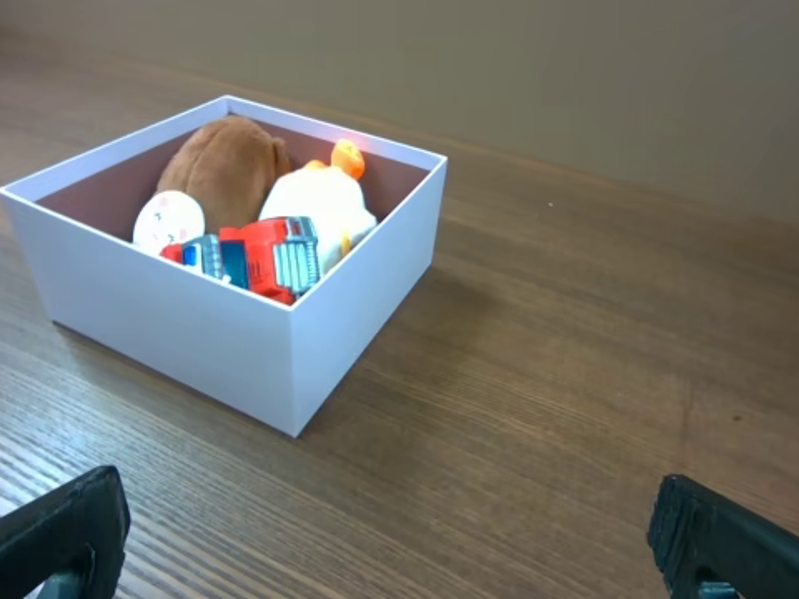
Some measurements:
What's the forward offset of the brown plush toy from the fingertips along the tool axis?
=> 11 inches or so.
L/R offset to the brown plush toy from the tips?
=> 4 inches left, approximately.
